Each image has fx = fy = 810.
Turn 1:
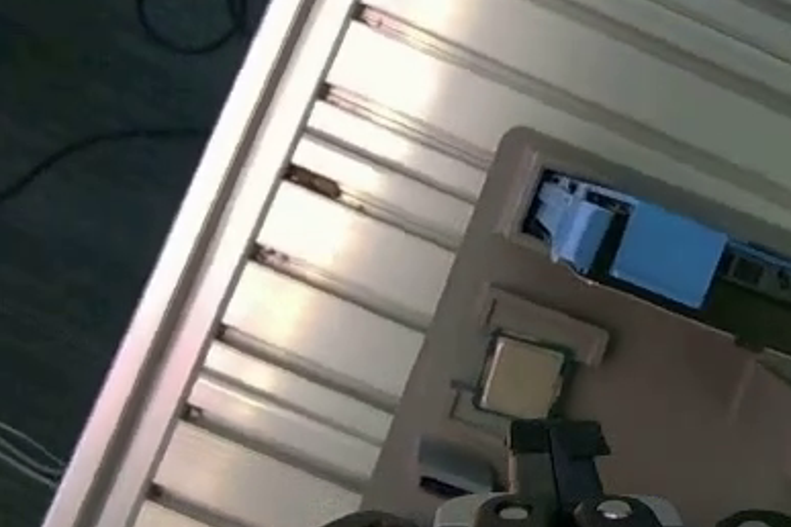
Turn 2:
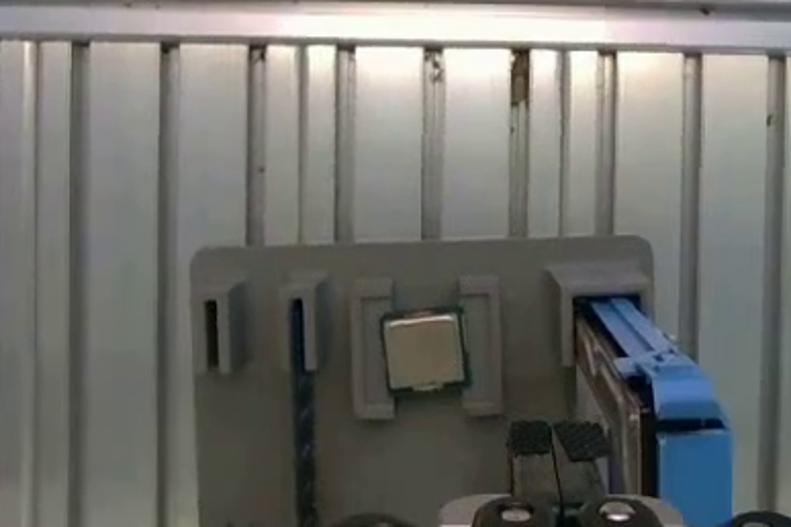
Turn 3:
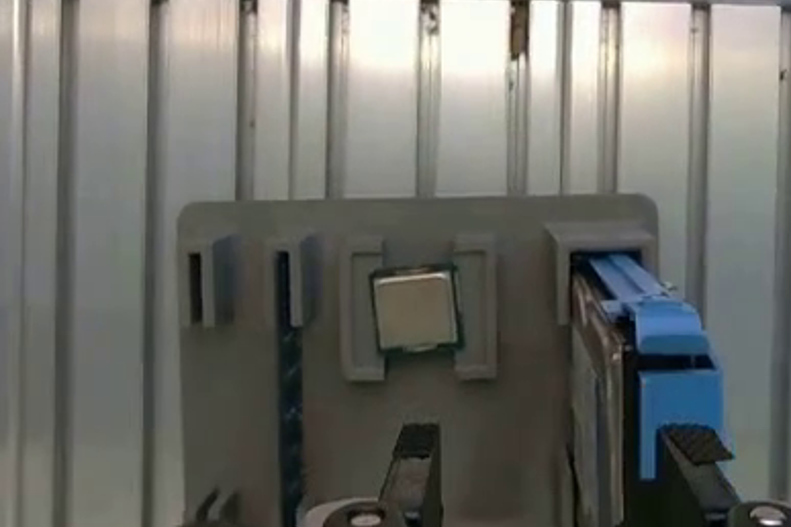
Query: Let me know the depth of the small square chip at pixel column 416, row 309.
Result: The small square chip at pixel column 416, row 309 sits about 13.2 in away.
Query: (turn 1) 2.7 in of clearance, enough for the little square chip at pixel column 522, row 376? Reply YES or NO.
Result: YES
